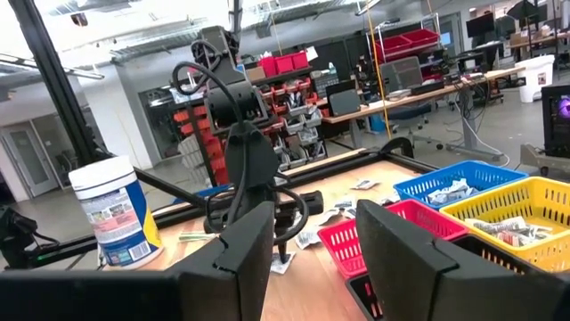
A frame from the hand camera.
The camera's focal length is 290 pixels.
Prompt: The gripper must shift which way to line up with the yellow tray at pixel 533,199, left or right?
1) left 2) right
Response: 2

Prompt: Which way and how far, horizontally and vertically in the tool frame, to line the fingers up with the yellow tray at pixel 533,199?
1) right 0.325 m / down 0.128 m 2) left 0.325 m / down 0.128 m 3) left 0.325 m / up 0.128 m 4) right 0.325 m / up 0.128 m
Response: 1

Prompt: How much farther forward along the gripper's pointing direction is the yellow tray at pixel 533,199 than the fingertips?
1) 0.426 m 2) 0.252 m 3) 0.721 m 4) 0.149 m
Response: 2

